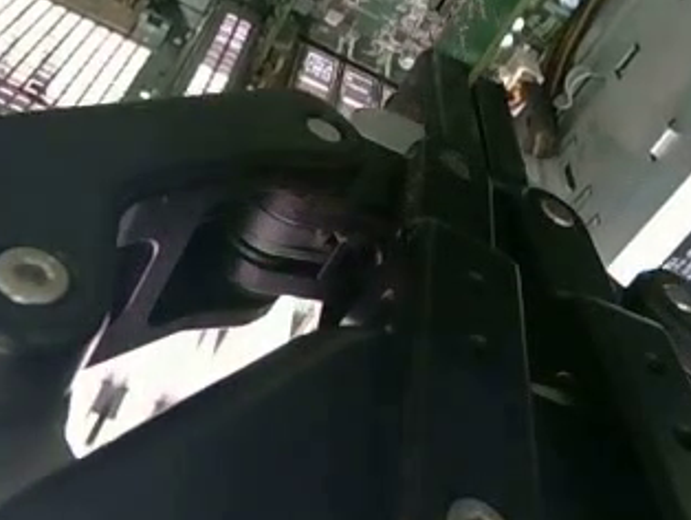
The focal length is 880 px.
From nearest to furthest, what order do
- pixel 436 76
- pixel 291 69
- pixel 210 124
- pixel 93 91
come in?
pixel 210 124
pixel 436 76
pixel 93 91
pixel 291 69

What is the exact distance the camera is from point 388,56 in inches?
15.57

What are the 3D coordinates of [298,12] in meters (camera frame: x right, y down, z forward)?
(-0.021, -0.112, 0.385)

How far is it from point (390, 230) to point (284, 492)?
0.168 ft

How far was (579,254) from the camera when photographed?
0.402 feet

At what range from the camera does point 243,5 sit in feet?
1.27

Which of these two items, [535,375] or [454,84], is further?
[454,84]

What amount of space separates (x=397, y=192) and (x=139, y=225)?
0.04 metres

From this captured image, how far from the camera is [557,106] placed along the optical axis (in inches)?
13.87

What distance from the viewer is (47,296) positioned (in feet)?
0.25

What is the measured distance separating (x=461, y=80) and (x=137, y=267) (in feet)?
0.25

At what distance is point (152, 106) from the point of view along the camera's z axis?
0.10 meters

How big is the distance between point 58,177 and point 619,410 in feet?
0.20

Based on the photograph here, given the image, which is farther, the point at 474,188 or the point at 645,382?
the point at 474,188

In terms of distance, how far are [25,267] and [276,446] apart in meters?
0.03

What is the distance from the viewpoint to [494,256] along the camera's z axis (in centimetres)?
10.2

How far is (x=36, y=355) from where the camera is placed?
7.2 centimetres

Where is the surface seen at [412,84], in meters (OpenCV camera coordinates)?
(0.012, -0.032, 0.156)

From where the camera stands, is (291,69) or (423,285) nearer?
(423,285)

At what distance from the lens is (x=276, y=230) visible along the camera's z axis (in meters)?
0.11

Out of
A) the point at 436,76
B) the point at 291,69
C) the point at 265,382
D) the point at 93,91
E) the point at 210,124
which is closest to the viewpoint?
the point at 265,382

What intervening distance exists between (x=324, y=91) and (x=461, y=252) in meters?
0.28

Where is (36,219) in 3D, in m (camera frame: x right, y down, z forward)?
(-0.028, -0.004, 0.081)
